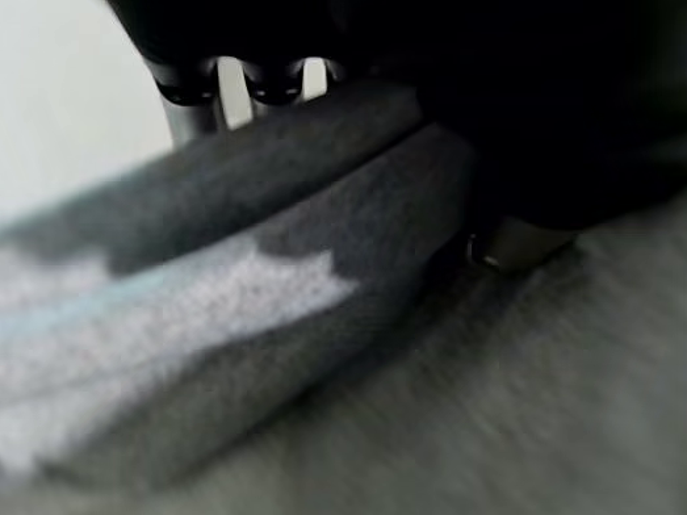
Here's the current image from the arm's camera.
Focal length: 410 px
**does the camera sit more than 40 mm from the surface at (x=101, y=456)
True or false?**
true

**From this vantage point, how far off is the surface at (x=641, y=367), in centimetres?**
6.0 cm

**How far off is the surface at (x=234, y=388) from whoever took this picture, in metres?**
0.083 m

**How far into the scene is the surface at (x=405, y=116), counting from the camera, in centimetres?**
7.9 cm

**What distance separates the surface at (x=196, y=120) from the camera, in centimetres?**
10.6 cm

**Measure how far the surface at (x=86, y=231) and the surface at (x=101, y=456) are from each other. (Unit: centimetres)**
4.9 cm

